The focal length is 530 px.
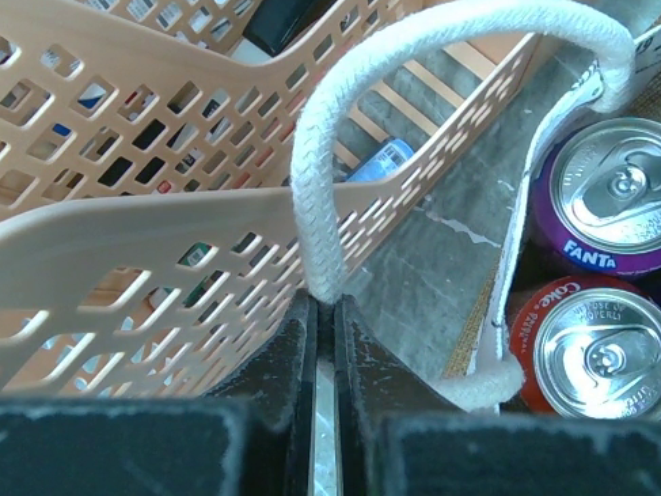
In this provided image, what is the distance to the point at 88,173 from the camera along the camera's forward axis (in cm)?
20.4

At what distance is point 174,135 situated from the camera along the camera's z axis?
0.231 meters

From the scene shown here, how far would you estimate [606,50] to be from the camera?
0.528 ft

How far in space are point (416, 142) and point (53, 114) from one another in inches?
8.45

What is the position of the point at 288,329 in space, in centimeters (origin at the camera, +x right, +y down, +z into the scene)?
(-1.0, 1.9, 12.3)

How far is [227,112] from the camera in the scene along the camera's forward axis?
24.9 cm

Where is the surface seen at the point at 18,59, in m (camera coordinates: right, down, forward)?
(-0.086, -0.052, 0.145)

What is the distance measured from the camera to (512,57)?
0.239 metres

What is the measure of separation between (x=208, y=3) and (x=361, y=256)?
0.172 m

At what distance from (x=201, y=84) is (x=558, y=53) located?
0.748ft

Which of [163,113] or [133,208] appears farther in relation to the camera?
[163,113]

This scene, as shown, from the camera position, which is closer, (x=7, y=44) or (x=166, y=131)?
(x=7, y=44)

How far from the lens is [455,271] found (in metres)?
0.319

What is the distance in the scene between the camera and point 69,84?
0.165 metres

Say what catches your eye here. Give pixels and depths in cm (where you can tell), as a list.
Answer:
- cream-white rope loop handle [445,14]
- peach plastic lattice organizer [106,61]: 17.0 cm

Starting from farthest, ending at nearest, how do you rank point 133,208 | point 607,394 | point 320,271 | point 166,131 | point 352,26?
1. point 352,26
2. point 166,131
3. point 607,394
4. point 320,271
5. point 133,208

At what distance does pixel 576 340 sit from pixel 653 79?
0.110m

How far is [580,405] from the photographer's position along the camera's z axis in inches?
7.70
